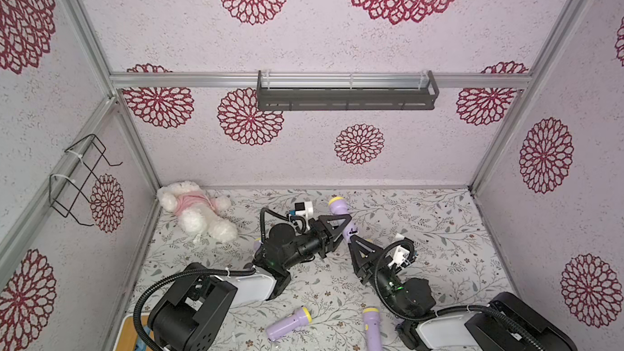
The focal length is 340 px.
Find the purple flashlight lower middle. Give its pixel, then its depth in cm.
(371, 316), 88.9 cm
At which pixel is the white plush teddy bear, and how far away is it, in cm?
(198, 213), 93.2 cm
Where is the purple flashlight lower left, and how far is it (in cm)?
(302, 316), 88.6 cm
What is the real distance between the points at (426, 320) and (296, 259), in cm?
30.0
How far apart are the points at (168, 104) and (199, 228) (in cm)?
40.1
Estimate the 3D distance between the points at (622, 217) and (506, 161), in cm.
44.6
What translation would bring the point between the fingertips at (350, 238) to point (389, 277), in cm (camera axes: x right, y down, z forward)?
7.6, 8.2, -6.0
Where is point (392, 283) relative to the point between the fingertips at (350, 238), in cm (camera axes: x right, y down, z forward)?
8.1, 9.4, -6.5
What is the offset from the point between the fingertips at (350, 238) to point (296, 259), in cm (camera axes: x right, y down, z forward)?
-12.9, 4.6, -3.1
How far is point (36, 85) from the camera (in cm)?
70.6
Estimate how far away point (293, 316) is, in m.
0.893
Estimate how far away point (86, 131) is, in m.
0.853
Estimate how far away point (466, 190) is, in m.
1.242
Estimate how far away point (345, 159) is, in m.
1.199
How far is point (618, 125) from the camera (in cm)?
71.4
